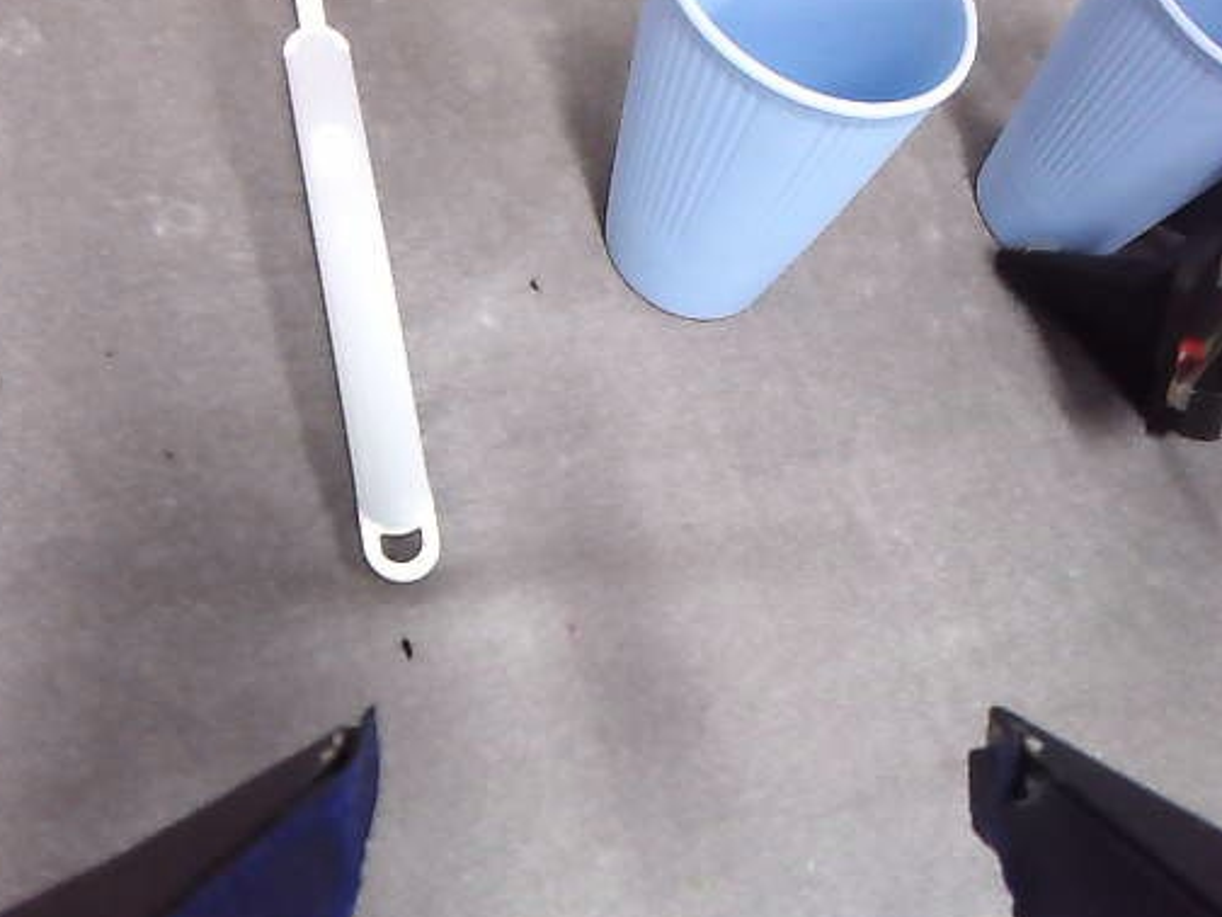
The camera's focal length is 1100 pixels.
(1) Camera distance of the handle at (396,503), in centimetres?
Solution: 28.7 cm.
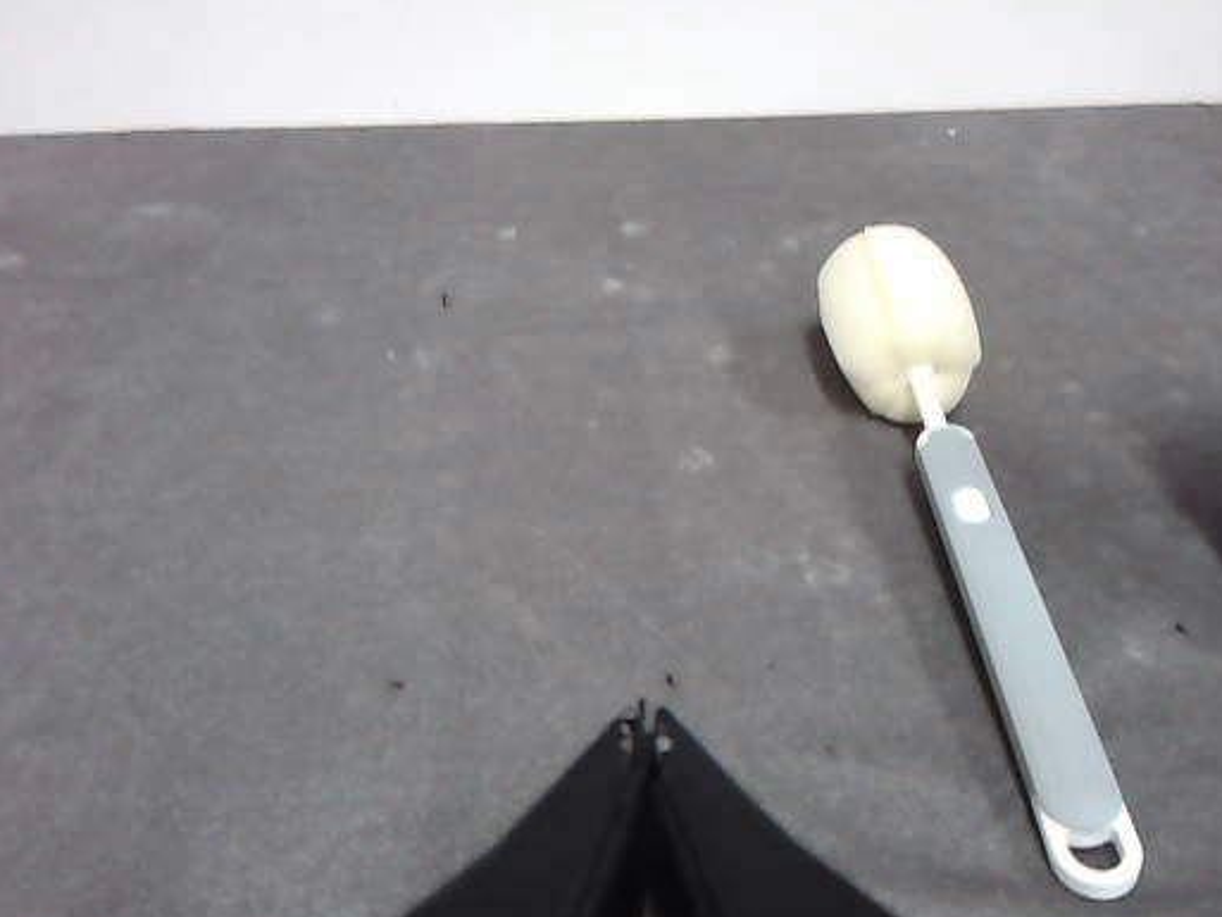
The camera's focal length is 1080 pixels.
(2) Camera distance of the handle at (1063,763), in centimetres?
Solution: 25.1 cm.
